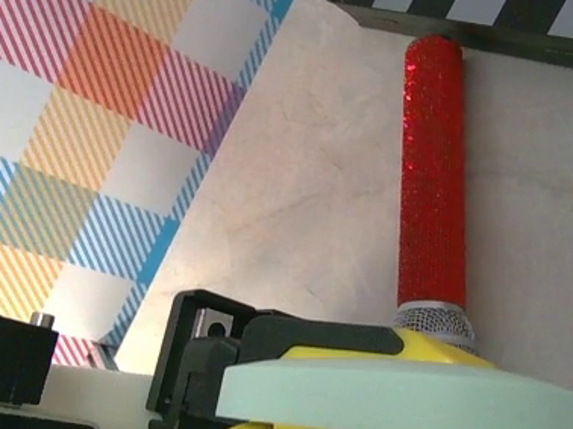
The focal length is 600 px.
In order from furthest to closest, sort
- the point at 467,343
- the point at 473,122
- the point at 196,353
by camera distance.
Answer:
the point at 473,122
the point at 467,343
the point at 196,353

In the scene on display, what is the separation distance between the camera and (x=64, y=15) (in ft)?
1.887

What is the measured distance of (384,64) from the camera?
0.479 m

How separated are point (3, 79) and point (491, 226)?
0.465 metres

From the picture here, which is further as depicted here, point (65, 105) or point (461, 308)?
point (65, 105)

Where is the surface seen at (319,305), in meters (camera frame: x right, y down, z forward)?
(0.025, 0.068, 0.446)

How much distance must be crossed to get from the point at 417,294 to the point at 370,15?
243 millimetres

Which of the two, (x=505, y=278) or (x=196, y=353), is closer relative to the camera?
(x=196, y=353)

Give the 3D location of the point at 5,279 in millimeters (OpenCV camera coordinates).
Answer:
(-299, 70, 636)

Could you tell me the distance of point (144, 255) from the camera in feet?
2.321

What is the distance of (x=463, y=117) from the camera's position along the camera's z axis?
1.255 ft

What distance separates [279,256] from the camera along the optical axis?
50.0cm

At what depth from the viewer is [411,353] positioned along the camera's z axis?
11.7 centimetres

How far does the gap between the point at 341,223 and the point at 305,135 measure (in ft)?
0.355

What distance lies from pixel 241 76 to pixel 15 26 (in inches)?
9.39

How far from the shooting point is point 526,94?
368mm

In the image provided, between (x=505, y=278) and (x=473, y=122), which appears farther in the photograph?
(x=473, y=122)

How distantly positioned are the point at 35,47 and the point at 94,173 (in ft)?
0.455

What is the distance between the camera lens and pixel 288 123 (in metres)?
0.553

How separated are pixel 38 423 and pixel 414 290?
0.250 meters

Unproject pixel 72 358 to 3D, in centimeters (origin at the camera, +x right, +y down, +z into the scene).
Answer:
(-25.6, 17.2, 71.0)

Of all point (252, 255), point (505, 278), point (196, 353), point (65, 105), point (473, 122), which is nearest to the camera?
point (196, 353)

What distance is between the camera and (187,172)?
0.696m
